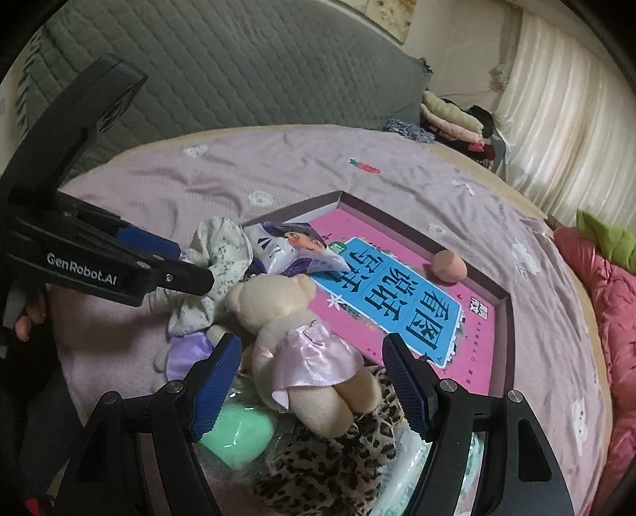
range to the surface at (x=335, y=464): 10cm.
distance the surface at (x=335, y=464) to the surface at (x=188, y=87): 72cm.
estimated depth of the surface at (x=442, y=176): 61cm.
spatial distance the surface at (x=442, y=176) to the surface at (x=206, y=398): 76cm.
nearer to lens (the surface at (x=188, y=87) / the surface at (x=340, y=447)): The surface at (x=340, y=447).
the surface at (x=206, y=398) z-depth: 7cm.
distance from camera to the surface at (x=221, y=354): 9cm.
